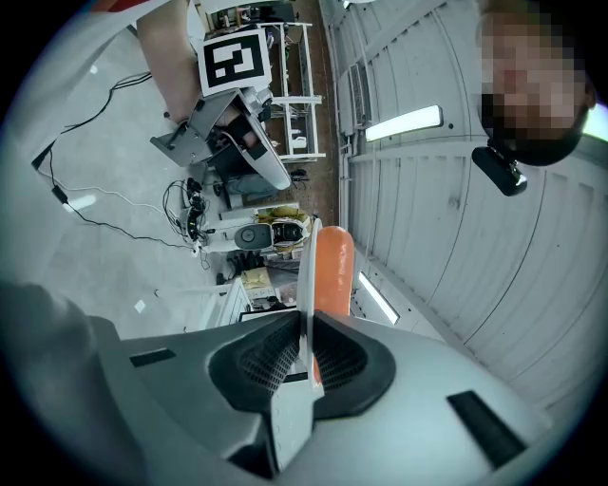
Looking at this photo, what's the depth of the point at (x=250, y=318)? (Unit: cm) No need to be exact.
It's 73 centimetres away.
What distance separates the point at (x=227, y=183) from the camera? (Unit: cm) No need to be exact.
The point at (x=227, y=183) sits about 225 centimetres away.
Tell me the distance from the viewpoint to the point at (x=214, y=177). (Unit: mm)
Looks like 2025 millimetres.
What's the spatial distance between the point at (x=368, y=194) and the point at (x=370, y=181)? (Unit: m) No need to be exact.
They're about 0.24 metres apart.
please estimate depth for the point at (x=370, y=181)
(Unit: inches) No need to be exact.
98 inches or so.
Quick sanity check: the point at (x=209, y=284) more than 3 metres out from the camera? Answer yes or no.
no
